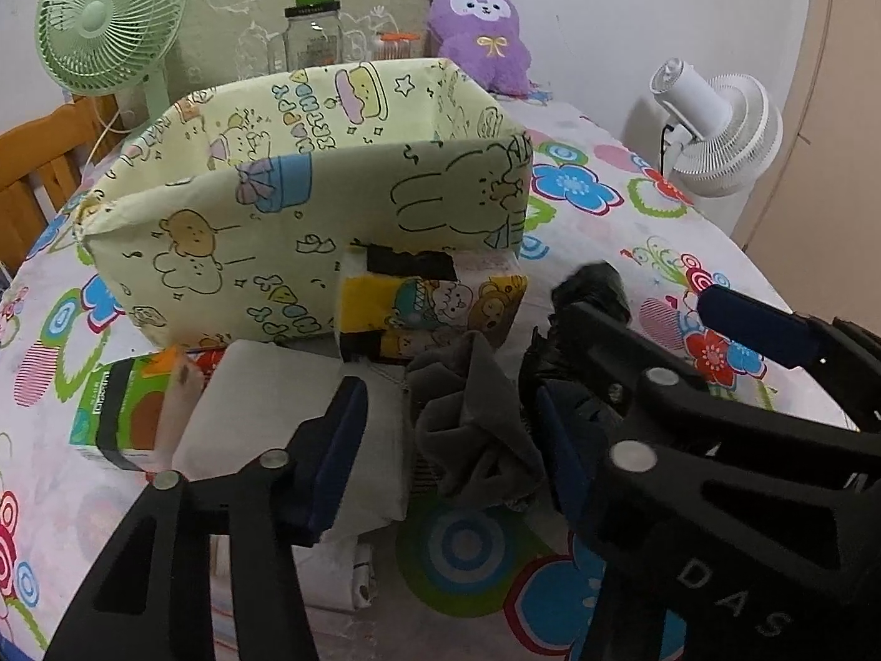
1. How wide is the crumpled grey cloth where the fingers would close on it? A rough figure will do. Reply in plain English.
Best guess: 3 centimeters.
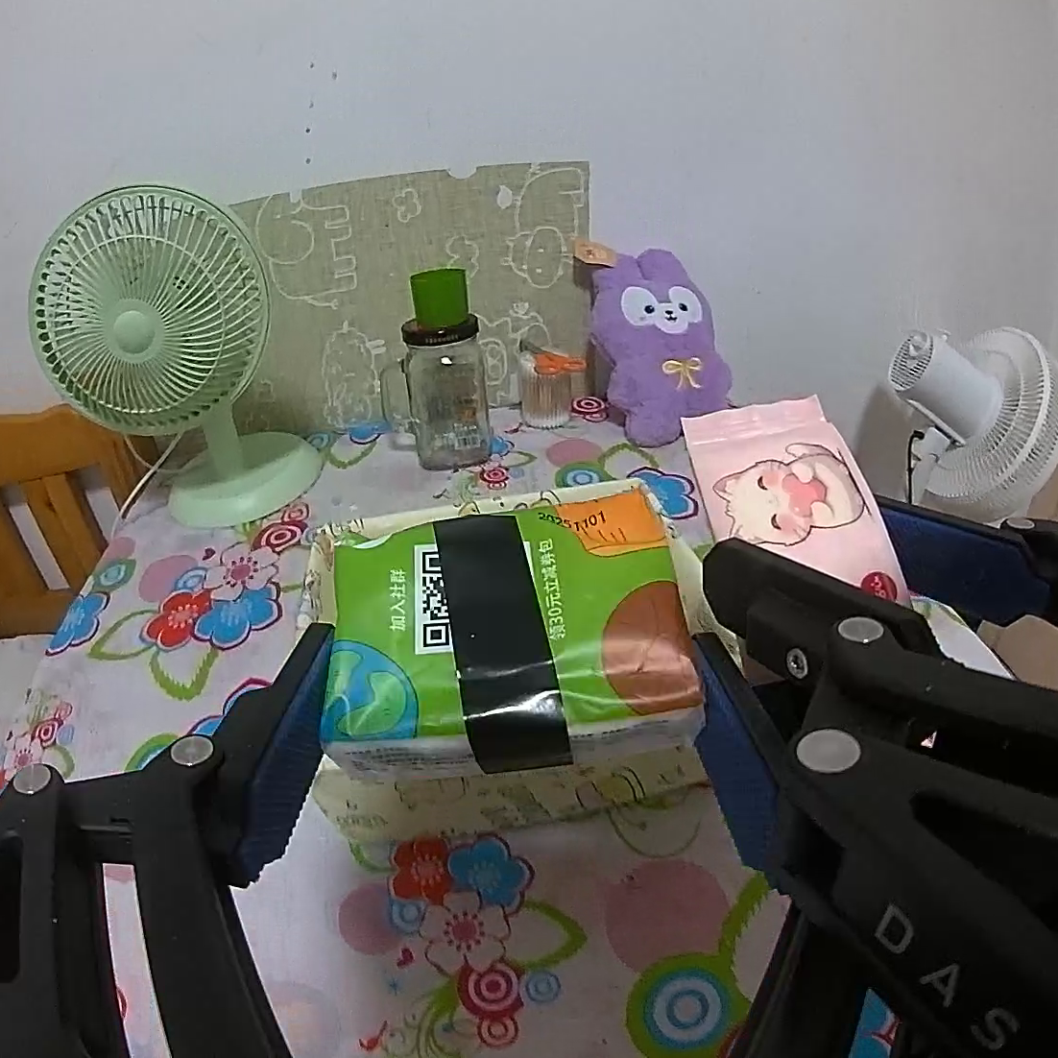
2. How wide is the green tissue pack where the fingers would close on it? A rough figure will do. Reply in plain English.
Best guess: 7 centimeters.
